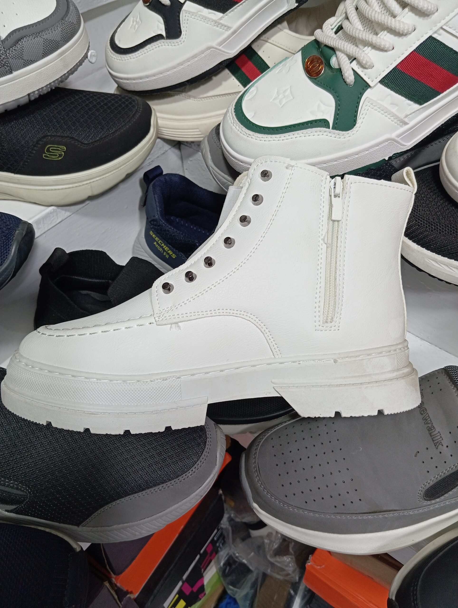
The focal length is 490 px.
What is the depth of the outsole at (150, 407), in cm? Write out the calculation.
Endpoints: (2, 394), (418, 384)
True span ≈ 30.7 cm
Span in pixels = √((418 - 2)² + (394 - 384)²) = 416 px
Distance from the camera = focal length · true span / span in pixels = 490 · 30.7 / 416 = 36.2 cm
